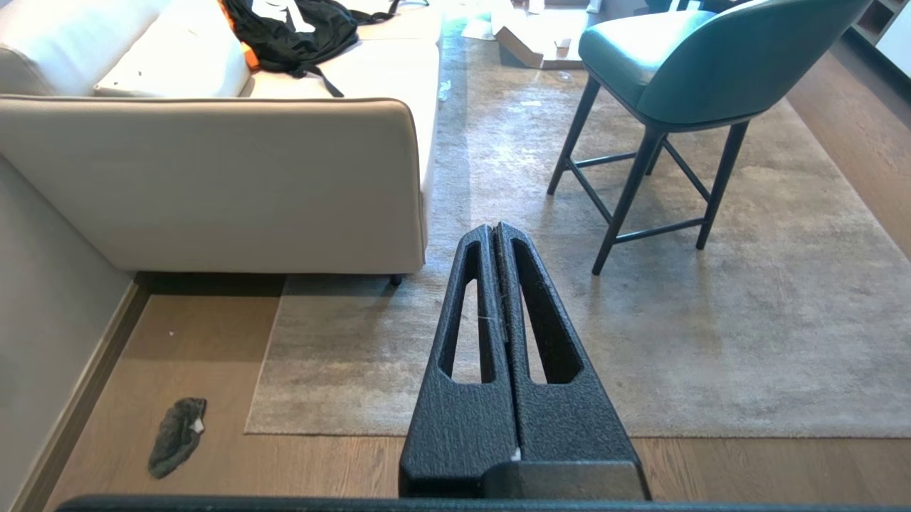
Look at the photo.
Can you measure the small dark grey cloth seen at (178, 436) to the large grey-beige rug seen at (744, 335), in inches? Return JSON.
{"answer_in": 59.9}
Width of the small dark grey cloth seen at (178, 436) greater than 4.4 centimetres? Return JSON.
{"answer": true}
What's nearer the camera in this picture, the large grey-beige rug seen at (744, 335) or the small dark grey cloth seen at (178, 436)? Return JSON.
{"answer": "small dark grey cloth"}
